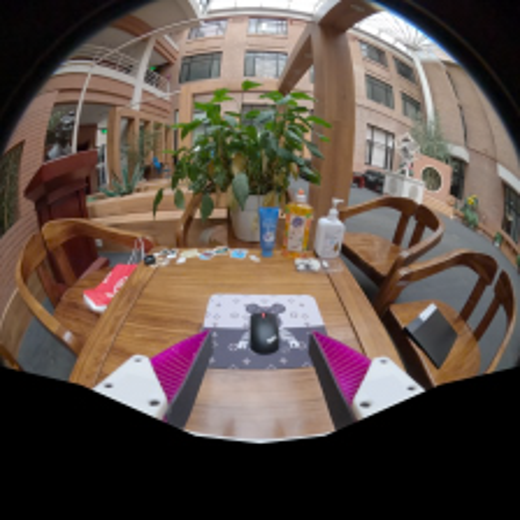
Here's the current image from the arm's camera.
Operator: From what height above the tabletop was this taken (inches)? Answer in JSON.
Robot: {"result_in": 12.7}
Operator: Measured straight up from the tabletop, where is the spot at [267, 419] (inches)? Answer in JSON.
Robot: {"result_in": 0.0}
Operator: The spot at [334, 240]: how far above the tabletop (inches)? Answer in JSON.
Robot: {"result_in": 2.7}
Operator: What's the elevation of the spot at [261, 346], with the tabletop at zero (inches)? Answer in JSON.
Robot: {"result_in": 0.7}
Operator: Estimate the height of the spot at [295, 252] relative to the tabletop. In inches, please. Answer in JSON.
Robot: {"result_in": 0.8}
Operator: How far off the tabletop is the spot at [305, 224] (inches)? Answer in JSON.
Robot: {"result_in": 4.7}
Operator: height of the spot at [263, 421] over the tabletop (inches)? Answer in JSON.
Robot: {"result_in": 0.0}
